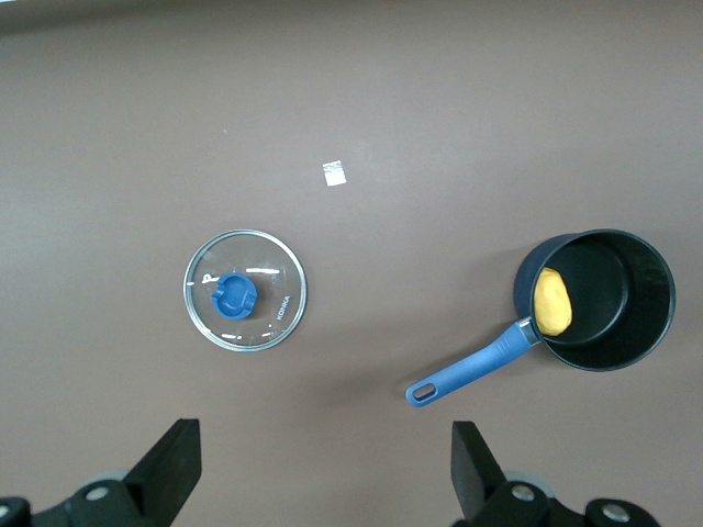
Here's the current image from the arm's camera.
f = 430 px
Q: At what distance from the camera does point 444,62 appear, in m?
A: 0.564
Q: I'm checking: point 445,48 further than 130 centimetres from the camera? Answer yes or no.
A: no
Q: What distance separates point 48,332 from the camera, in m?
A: 0.612
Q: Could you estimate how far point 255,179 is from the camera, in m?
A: 0.585
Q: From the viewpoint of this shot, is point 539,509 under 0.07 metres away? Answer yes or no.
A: no
